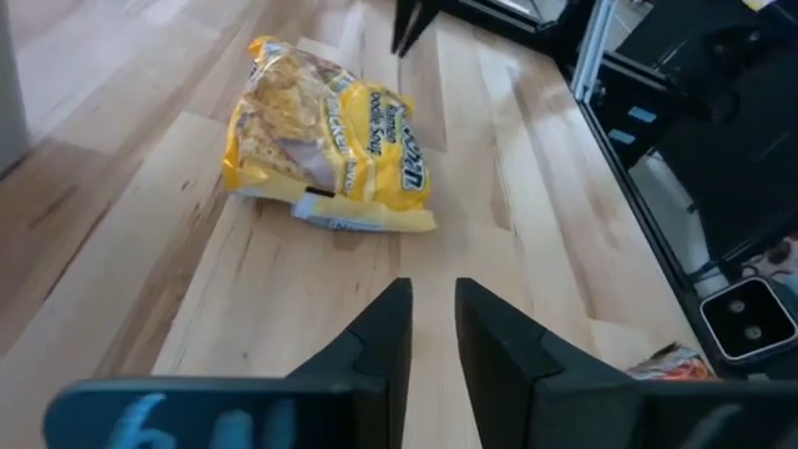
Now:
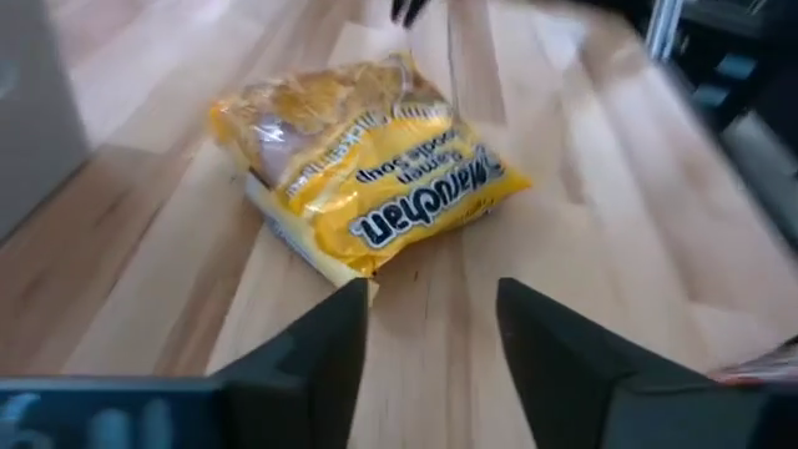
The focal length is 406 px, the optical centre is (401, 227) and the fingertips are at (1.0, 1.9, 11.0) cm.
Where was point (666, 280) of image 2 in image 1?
[572, 300]
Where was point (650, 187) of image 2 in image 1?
[565, 217]
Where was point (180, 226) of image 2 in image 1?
[128, 228]
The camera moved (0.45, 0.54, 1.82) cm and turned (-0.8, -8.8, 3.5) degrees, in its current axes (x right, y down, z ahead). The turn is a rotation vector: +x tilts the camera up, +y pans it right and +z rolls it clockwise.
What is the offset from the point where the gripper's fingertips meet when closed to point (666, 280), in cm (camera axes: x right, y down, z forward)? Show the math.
Same point in image 1: (572, 300)
Lens distortion: small, but the parallax is too slight for a reliable depth
Depth ≈ 21.8 cm
Right of the camera ≈ 14.4 cm
Down from the camera ≈ 2.8 cm
From the fingertips = (right, down, depth) - fingertips = (14.4, 2.8, 21.8) - (1.0, 1.9, 11.0) = (13.4, 0.9, 10.8) cm
Between the fingers? no
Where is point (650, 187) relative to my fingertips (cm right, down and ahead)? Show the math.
Same point in image 1: (565, 217)
Lens distortion: small
Without the rotation = (565, 217) rotated by (0.8, 8.8, -3.5) degrees = (642, 197)
Parallax in y = 197 - 187 = 10 px
Pixels from centre = 197 - 227 = -30 px
Depth = (focal length · move down - pixels from centre · move ahead) / parallax = (406 · 0.54 - (-30) · 1.82) / 10 = (219.24 - (-54.6)) / 10 = 273.84 / 10 = 27.4 cm
Right of the camera ≈ 17.0 cm
Down from the camera ≈ -2.7 cm
From the fingertips = (right, down, depth) - fingertips = (17.0, -2.7, 27.4) - (1.0, 1.9, 11.0) = (16.0, -4.6, 16.4) cm
Between the fingers? no
